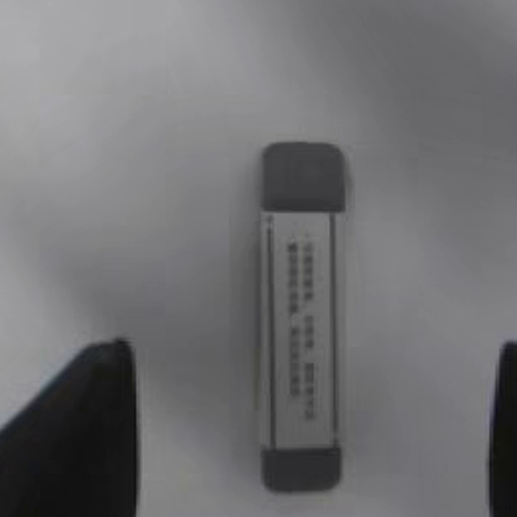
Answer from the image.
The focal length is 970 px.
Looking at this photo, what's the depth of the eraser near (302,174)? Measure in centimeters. about 19.5 centimeters
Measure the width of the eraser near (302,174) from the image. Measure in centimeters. about 1.6 centimeters
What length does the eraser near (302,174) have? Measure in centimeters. about 7.1 centimeters
